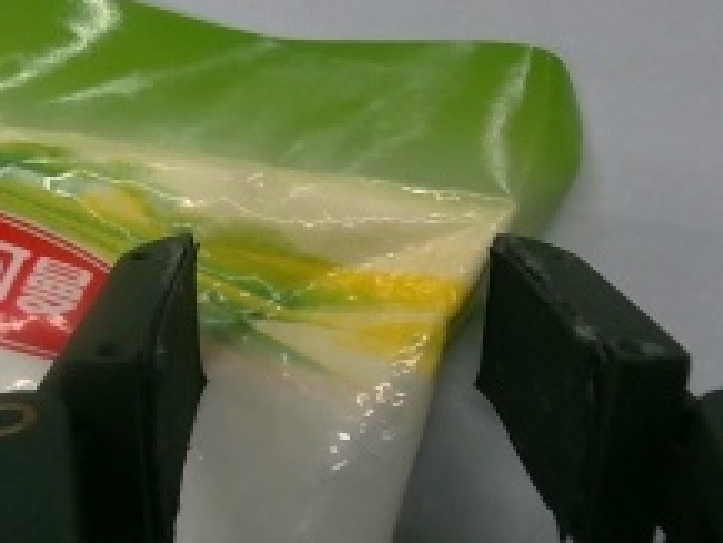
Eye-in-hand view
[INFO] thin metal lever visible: no
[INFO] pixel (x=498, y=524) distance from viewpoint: 127 mm
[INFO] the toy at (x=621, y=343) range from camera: can't see any toy
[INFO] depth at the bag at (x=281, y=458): 100 mm
